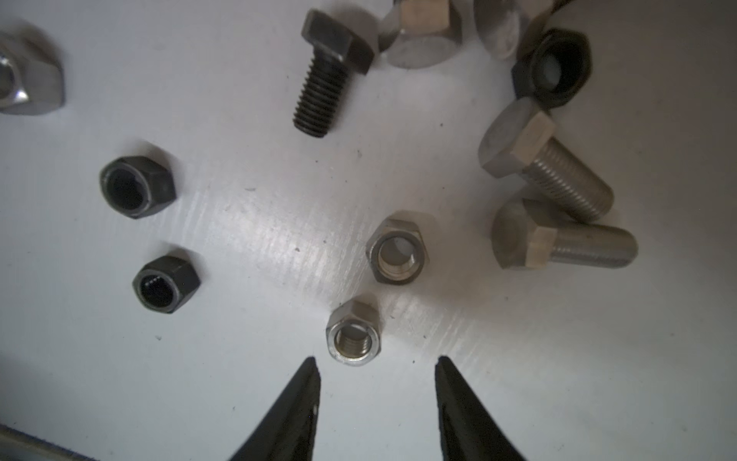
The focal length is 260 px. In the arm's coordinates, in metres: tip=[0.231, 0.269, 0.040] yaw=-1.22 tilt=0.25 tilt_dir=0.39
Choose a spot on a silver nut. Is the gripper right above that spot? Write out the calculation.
Silver nut: at (353, 337)
Spot straight below the gripper: (373, 340)
Error right in the picture ≈ -0.010 m
Error up in the picture ≈ -0.003 m
Picture right, in the arm's axes = (cos(yaw), sin(yaw)) = (cos(-1.22), sin(-1.22)) = (0.344, -0.939)
Picture up, in the arm's axes = (-sin(yaw), cos(yaw)) = (0.939, 0.344)
Move = error right × picture right + error up × picture up = -0.010 × (0.344, -0.939) + (-0.003) × (0.939, 0.344) = (-0.006, 0.008) m
Goal = tip + move = (0.231, 0.269) + (-0.006, 0.008) = (0.225, 0.277) m
Distance to move = √((-0.006)² + 0.008²) = 0.010 m
Lined up (within 0.02 m)? 0.010 < 0.02, so yes
